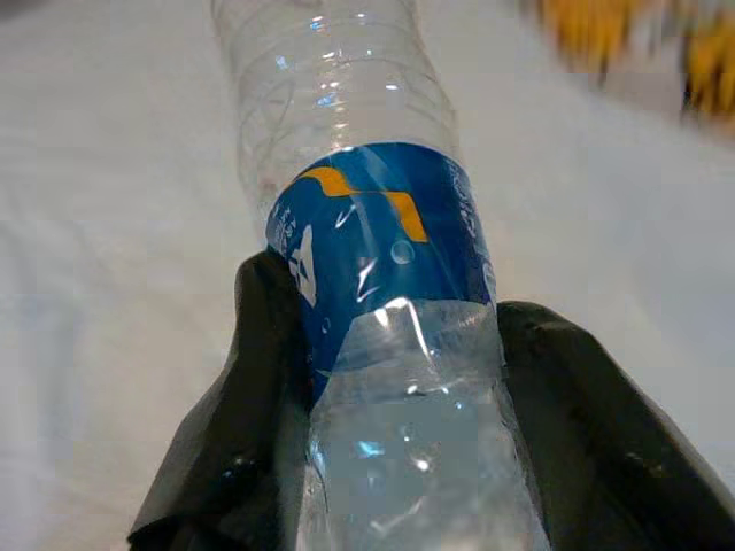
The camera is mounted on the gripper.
Operator: Which has more distance from the camera: the surface at <565, 257> or the blue label near <379, 264>?
(A) the surface at <565, 257>
(B) the blue label near <379, 264>
Robot: A
Operator: Which has more distance from the camera: the surface at <663, 176> or the surface at <175, 451>?
(A) the surface at <175, 451>
(B) the surface at <663, 176>
Robot: B
Operator: Which has more distance from the camera: the surface at <54, 530> or the surface at <69, 215>?
(A) the surface at <54, 530>
(B) the surface at <69, 215>
Robot: B
Operator: What is the distance between the surface at <54, 530> and the surface at <663, 176>, measured point to point?
(A) 13.2 inches
(B) 6.8 inches
Robot: A
Operator: 7 inches — is the surface at <489, 333> closer than that to the camera?
(A) Yes
(B) No
Robot: A
